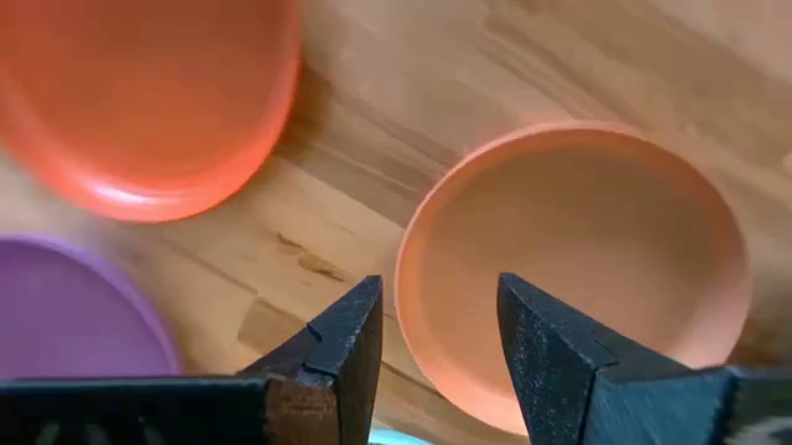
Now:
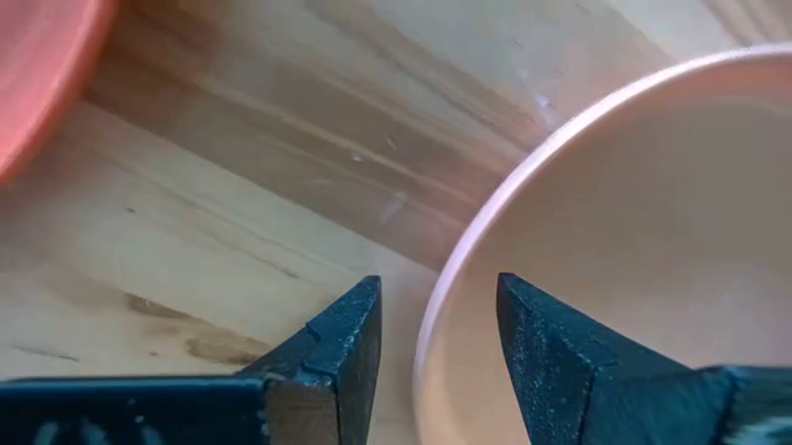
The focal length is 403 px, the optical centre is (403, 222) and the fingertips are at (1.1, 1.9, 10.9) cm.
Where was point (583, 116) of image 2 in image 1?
[474, 153]
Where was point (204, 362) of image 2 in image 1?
[303, 269]
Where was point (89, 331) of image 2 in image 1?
[259, 249]
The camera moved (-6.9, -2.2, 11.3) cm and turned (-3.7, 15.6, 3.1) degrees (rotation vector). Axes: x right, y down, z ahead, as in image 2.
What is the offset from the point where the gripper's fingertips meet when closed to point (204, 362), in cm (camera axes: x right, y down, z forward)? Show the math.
Same point in image 1: (303, 269)
Lens distortion: small
With the camera's turn undone = (303, 269) rotated by (3.7, -15.6, -3.1) degrees = (178, 256)
Parallax in y = 256 - 362 = -106 px
Pixels from centre = 256 - 222 = 34 px
Depth = (focal length * move down - pixels from centre * move ahead) / parallax = (403 * (-2.2) - 34 * 11.3) / (-106) = (-886.6 - 384.2) / (-106) = -1270.8 / (-106) = 12.0 cm
Right of the camera = (x - centre x) * depth / focal length = (204 - 403) * 12.0 / 403 = -5.9 cm
Down from the camera = (y - centre y) * depth / focal length = (362 - 222) * 12.0 / 403 = 4.2 cm
From the fingertips = (right, down, depth) - fingertips = (-5.9, 4.2, 12.0) - (1.1, 1.9, 10.9) = (-7.0, 2.3, 1.1) cm
Between the fingers? no
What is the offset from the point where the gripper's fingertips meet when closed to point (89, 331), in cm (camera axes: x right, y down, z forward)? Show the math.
Same point in image 1: (259, 249)
Lens distortion: small
With the camera's turn undone = (259, 249) rotated by (3.7, -15.6, -3.1) degrees = (120, 237)
Parallax in y = 237 - 331 = -94 px
Pixels from centre = 237 - 222 = 15 px
Depth = (focal length * move down - pixels from centre * move ahead) / parallax = (403 * (-2.2) - 15 * 11.3) / (-94) = (-886.6 - 169.5) / (-94) = -1056.1 / (-94) = 11.2 cm
Right of the camera ≈ -8.9 cm
Down from the camera ≈ 3.1 cm
From the fingertips = (right, down, depth) - fingertips = (-8.9, 3.1, 11.2) - (1.1, 1.9, 10.9) = (-10.0, 1.2, 0.3) cm
Between the fingers? no
